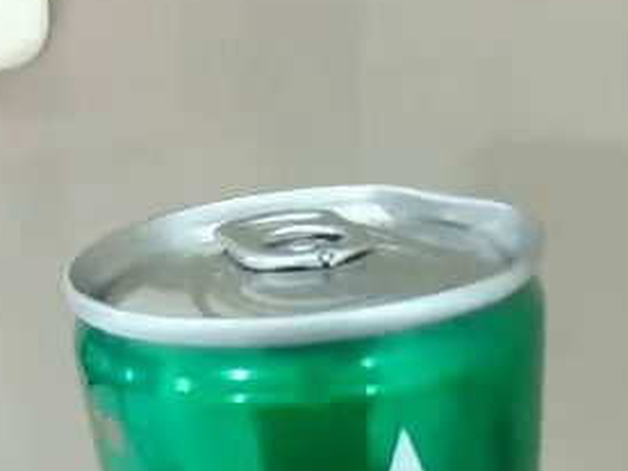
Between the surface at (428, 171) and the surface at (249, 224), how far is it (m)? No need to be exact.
Close to 0.12 m.
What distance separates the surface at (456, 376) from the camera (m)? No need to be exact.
It's about 0.07 m away.
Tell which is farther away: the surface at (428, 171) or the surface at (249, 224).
That would be the surface at (428, 171).
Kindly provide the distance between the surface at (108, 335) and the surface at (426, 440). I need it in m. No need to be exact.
I'd say 0.03 m.
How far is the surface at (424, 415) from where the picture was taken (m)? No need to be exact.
Estimated at 0.07 m.
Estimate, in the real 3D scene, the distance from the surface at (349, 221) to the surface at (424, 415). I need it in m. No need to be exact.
Estimated: 0.03 m.
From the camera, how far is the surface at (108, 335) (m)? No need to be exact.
The depth is 0.08 m.
